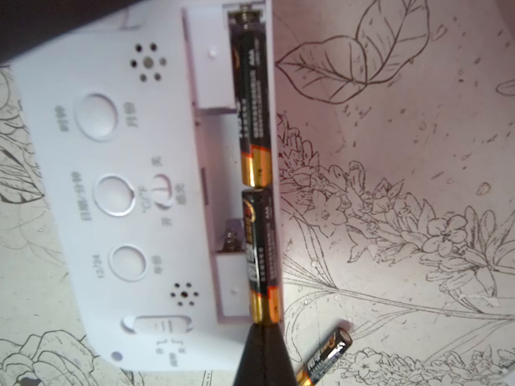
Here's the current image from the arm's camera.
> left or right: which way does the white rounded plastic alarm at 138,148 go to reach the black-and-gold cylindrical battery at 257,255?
right
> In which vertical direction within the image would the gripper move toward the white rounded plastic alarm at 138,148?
up
